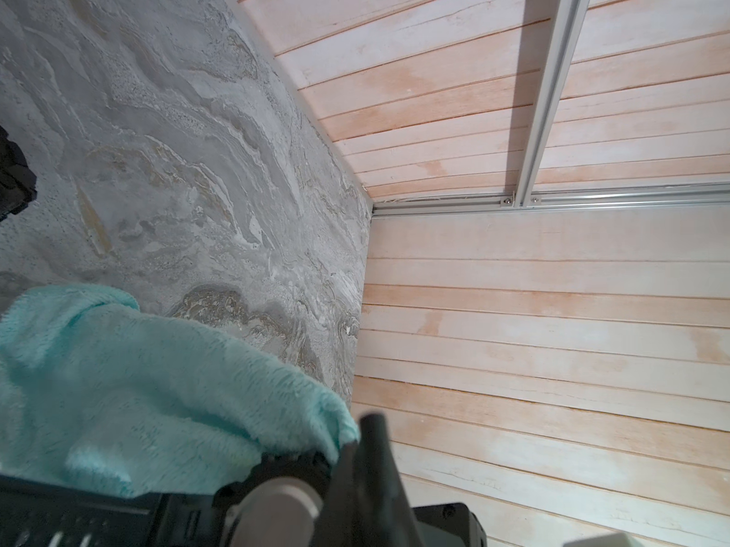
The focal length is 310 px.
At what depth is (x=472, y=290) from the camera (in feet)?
2.479

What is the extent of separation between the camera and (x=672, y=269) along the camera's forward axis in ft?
2.079

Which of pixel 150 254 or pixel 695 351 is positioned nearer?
pixel 150 254

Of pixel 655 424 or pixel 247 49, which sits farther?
pixel 655 424

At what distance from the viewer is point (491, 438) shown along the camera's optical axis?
2.235ft

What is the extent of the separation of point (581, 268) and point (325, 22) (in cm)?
67.6

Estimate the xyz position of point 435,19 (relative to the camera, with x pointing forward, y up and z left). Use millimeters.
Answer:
(400, 305, -90)

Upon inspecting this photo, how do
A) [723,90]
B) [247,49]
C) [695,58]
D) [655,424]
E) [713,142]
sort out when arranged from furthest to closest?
[655,424] > [713,142] > [723,90] > [695,58] > [247,49]

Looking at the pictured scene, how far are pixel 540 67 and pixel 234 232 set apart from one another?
0.479 m

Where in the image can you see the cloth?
(124, 388)

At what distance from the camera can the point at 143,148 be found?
0.271 metres

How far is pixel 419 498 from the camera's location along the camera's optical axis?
0.702 meters

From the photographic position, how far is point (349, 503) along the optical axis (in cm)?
6.7

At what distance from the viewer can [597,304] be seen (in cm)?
66.5

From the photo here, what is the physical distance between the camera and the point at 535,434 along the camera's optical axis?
65.6 cm

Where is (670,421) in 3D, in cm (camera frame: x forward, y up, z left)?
(59.0, -26.9, -59.4)

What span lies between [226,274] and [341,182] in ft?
1.132

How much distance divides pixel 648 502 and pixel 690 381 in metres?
0.233
